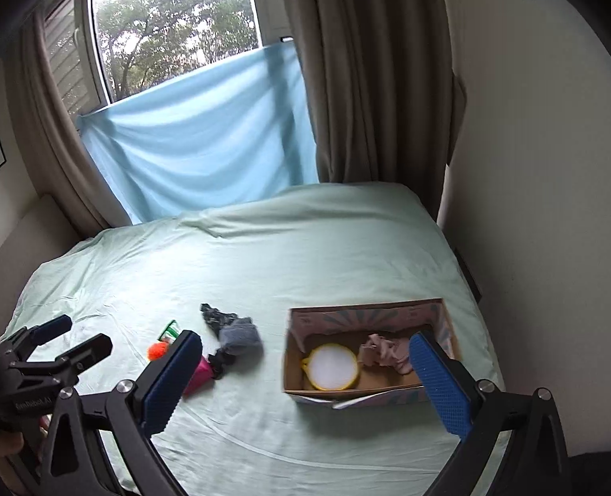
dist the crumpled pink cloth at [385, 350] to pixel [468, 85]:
84.6 centimetres.
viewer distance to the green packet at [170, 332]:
54.8 centimetres.
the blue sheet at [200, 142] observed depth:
100.1 centimetres.
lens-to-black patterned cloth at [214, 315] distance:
57.1 centimetres.
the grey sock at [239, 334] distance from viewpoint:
49.0 centimetres.
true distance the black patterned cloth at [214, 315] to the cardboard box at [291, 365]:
26.2 centimetres.
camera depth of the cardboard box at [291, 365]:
41.3 centimetres.
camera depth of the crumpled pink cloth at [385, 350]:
41.3 centimetres.
